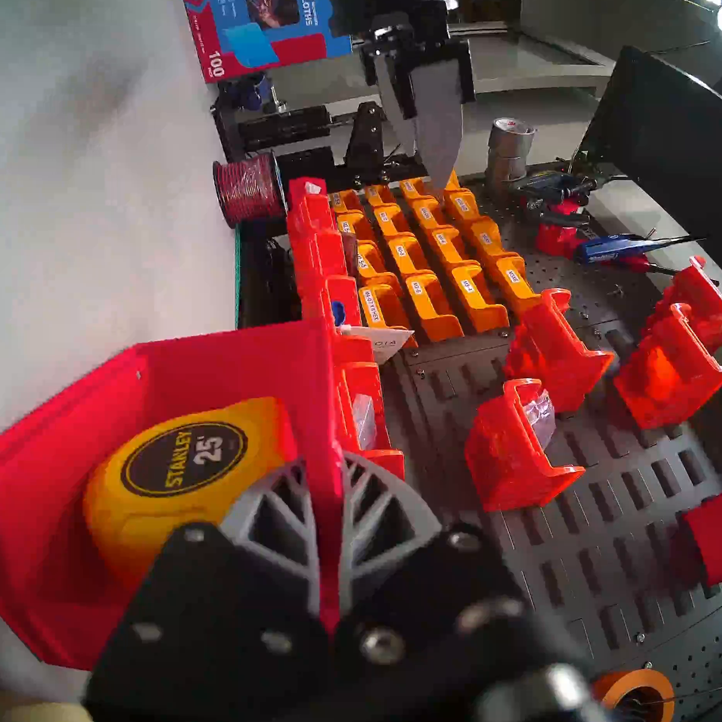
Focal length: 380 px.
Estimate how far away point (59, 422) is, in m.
0.13
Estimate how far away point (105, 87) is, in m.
0.21
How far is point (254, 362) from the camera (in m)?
0.19
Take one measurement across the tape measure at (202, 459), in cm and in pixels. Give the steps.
Physical size ≈ 8.2 cm
Edges: (95, 541), (279, 402)
Size in the image = sqrt((279 - 95)^2 + (541 - 402)^2) = 231 px
